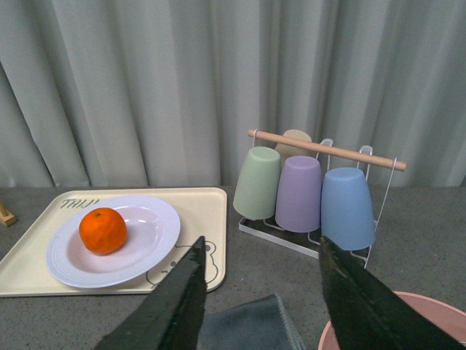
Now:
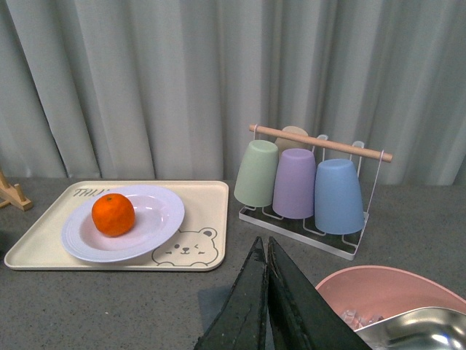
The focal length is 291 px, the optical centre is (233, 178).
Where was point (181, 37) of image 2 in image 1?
[171, 35]
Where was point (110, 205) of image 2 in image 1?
[99, 221]
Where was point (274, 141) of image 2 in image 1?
[275, 146]
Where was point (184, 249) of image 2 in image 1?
hidden
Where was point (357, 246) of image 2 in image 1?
[366, 259]
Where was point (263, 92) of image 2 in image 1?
[261, 92]
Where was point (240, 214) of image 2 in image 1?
[240, 225]
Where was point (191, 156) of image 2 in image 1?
[186, 162]
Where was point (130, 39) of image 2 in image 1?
[115, 37]
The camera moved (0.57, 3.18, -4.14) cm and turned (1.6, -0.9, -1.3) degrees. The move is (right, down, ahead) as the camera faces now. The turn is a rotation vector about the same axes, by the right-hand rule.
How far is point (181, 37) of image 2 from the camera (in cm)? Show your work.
In image 1: (171, 35)
Lens distortion: small
Without the rotation = (171, 35) rotated by (-1.6, 0.9, 1.3) degrees = (180, 44)
Shift in y = 44 - 37 = 7 px, too small to triangulate
Depth: about 55.1 cm
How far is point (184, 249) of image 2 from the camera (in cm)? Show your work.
In image 1: hidden, so can't triangulate
Depth: about 51.9 cm
